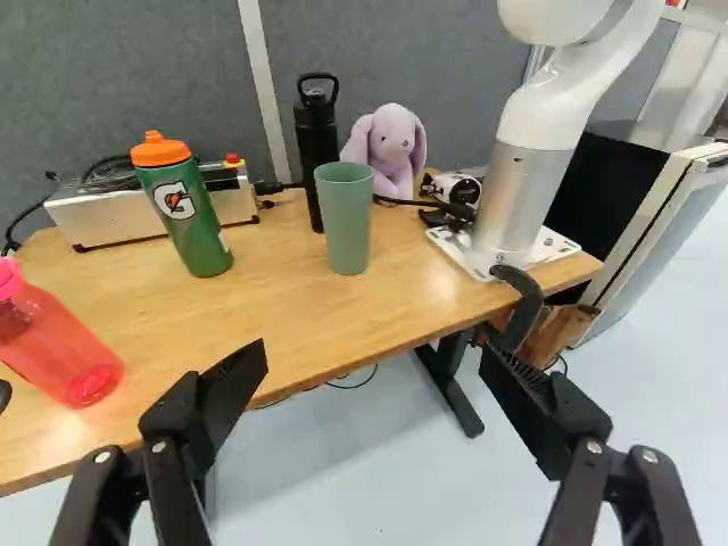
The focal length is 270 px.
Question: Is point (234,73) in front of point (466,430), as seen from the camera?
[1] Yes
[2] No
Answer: [1] Yes

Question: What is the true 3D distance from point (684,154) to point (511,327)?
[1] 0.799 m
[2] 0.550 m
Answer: [1] 0.799 m

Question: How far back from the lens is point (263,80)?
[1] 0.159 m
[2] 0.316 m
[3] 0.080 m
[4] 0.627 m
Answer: [4] 0.627 m

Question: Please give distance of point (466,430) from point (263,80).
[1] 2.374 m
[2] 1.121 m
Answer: [2] 1.121 m

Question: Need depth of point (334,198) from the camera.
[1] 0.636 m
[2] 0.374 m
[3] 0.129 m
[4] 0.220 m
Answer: [2] 0.374 m

